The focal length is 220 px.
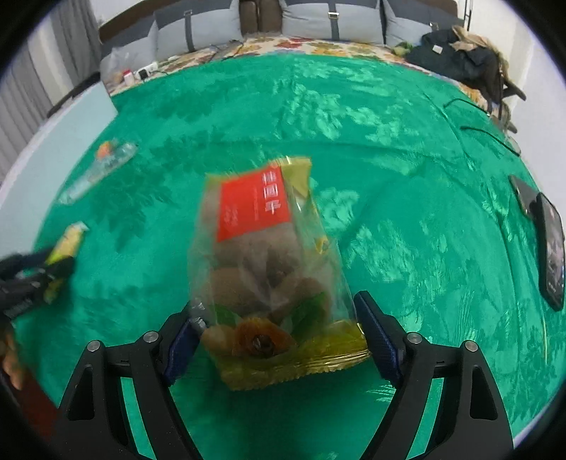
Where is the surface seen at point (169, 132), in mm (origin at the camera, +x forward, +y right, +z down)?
(242, -146, -136)

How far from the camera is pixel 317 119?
0.221 m

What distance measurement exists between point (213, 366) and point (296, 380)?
0.165ft

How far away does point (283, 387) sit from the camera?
10.3cm

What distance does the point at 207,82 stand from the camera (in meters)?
0.325

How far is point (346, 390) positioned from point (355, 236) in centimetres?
10.2

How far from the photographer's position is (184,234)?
0.160m

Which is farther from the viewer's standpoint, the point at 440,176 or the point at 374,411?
the point at 440,176

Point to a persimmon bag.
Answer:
[262,255]

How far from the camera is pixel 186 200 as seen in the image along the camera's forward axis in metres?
0.177

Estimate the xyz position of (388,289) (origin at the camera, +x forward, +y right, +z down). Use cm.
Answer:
(12.7, 7.1, 3.6)

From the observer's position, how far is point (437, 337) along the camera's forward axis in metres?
0.106

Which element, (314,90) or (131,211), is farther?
(314,90)

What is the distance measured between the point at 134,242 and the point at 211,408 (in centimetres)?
14.5

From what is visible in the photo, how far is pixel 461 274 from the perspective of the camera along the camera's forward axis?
124 millimetres

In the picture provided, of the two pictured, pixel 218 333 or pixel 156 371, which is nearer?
pixel 156 371

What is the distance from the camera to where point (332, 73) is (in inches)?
12.01

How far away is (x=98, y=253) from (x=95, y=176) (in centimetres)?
12.6
